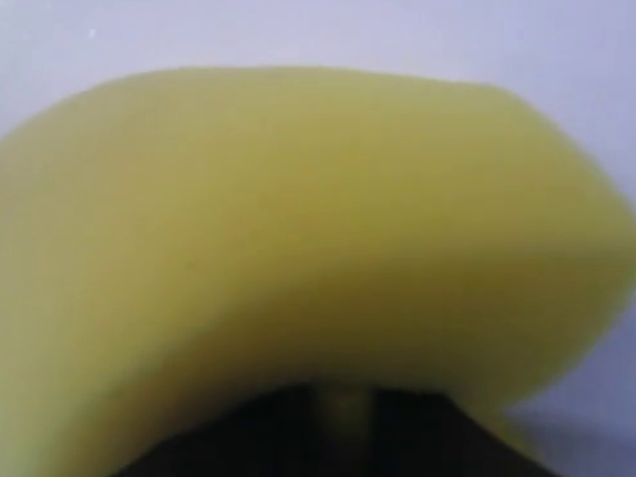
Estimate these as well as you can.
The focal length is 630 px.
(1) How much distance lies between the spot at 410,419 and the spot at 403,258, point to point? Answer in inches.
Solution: ~1.0 in
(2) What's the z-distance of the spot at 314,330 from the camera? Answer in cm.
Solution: ~10.4 cm
